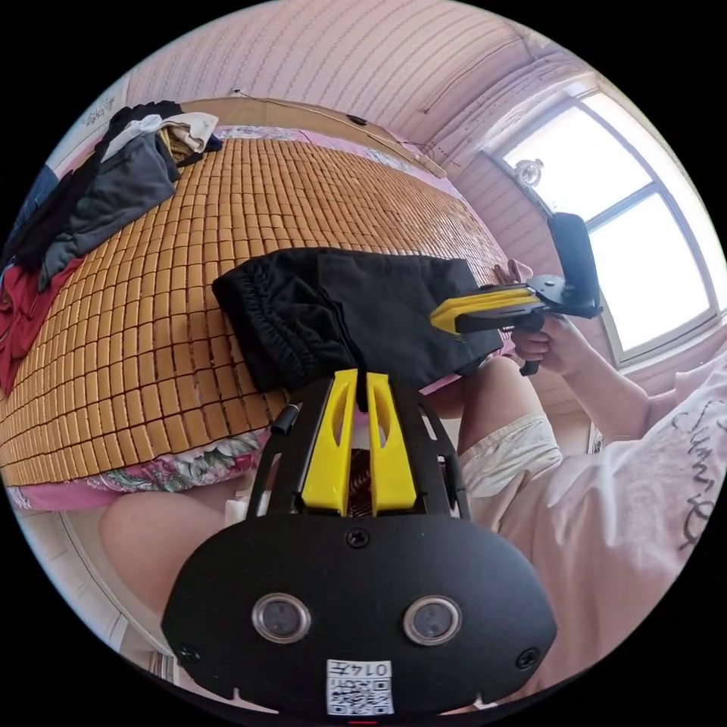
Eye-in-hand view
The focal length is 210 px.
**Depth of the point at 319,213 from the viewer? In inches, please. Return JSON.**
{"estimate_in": 16.2}

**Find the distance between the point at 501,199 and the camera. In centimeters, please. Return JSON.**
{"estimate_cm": 125.7}

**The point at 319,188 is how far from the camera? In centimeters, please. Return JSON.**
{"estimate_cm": 44.2}

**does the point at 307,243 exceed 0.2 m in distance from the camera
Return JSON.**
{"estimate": true}

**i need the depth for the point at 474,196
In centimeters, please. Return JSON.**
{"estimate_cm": 140.2}

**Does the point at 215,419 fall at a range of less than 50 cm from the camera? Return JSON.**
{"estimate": true}

